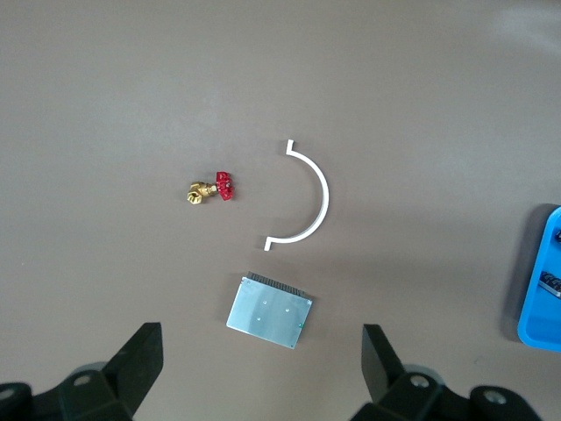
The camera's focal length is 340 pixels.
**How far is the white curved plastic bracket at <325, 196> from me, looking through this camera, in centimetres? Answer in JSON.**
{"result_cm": 59.2}

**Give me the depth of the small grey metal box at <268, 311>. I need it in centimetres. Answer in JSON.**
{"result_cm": 60.3}

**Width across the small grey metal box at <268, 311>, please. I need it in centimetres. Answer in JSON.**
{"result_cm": 13.1}

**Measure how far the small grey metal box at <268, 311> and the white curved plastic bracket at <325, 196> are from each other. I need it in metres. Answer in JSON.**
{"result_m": 0.228}

